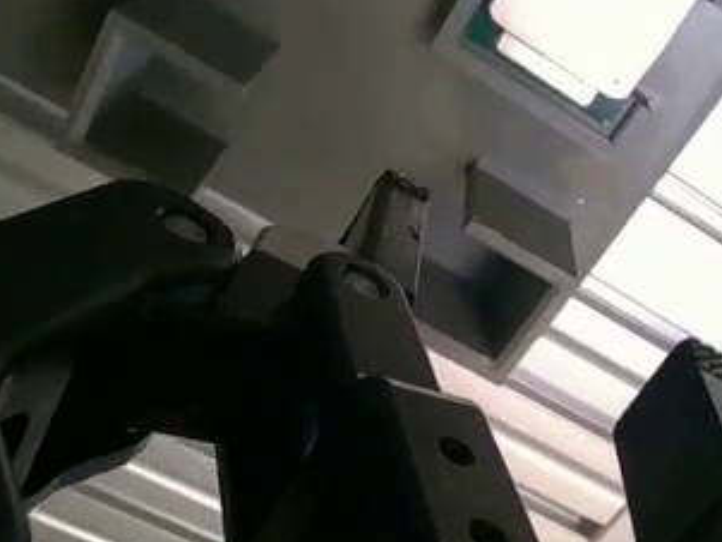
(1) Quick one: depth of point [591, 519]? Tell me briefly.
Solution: Somewhere near 32.7 centimetres.
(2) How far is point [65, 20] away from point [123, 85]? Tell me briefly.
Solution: That's roughly 2.8 centimetres.
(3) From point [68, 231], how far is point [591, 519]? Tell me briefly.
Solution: I'd say 26.9 centimetres.
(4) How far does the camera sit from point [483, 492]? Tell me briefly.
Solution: Its depth is about 8.1 centimetres.
